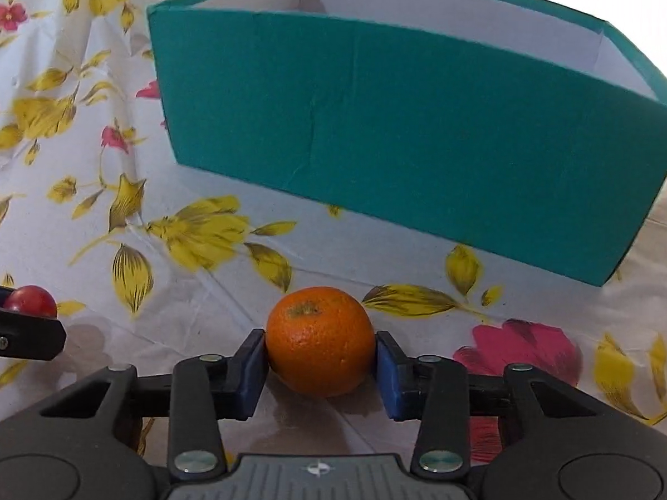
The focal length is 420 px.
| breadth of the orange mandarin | 3.2 cm |
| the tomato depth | 14.3 cm |
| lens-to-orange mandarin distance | 11.4 cm |
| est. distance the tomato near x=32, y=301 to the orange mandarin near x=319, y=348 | 12.4 cm |
